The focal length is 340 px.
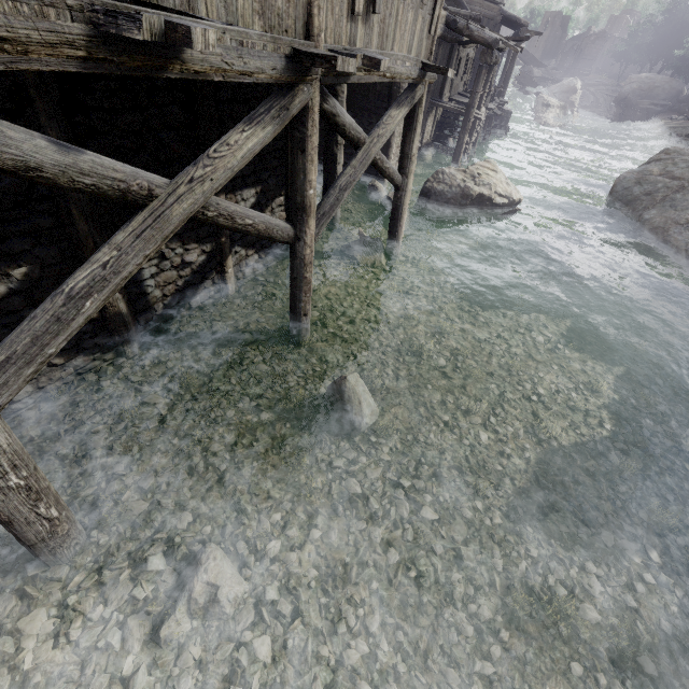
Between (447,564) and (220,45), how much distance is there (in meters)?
6.36

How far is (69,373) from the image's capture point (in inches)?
214

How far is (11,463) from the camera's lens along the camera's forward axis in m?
2.96

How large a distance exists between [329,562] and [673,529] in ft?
17.2

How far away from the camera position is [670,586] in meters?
4.68

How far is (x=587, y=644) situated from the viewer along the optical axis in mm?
4121

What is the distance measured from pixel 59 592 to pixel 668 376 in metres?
11.7

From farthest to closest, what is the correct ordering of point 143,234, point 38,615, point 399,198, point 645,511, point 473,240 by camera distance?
1. point 473,240
2. point 399,198
3. point 645,511
4. point 38,615
5. point 143,234

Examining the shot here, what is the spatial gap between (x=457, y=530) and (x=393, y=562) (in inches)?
42.2

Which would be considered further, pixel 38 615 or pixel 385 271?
pixel 385 271

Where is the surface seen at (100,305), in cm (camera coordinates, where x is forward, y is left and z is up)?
(315, 223, 36)

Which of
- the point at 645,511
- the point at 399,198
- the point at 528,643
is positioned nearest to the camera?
the point at 528,643

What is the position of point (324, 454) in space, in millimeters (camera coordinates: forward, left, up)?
(5449, 315, -1745)

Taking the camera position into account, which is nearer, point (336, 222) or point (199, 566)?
point (199, 566)

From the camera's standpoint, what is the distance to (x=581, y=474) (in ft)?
19.3

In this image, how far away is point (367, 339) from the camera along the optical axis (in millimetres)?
7633

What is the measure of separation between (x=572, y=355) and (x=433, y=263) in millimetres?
4537

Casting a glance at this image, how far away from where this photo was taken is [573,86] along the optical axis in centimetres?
4431

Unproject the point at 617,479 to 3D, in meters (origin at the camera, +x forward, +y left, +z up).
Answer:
(5.88, -4.66, -2.31)

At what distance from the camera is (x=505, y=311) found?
9312mm

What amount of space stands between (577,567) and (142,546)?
18.8ft

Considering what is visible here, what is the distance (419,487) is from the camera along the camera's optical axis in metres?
5.27

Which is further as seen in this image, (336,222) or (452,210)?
(452,210)
